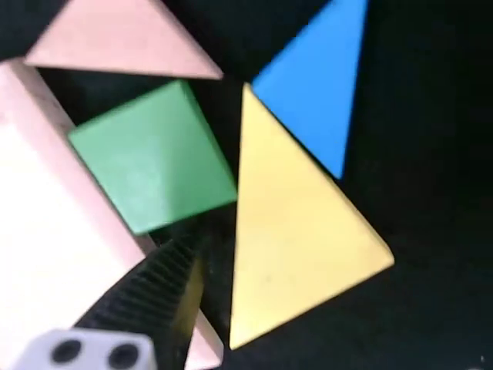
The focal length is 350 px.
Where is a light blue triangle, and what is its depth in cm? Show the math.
Pixel: (323, 85)
Endpoints: (258, 75), (354, 89)
Size in pixels = √((354 − 258)² + (89 − 75)²) = 97 px
True size ≈ 2.4 cm
Depth = focal length × true size ÷ size in pixels = 350 × 2.4 ÷ 97 = 8.7 cm
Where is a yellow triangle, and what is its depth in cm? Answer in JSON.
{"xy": [296, 240], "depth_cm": 11.2}
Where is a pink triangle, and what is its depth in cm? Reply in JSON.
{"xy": [123, 39], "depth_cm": 8.4}
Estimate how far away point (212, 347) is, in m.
0.137
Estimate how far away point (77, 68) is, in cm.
9.3
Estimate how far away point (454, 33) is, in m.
0.084
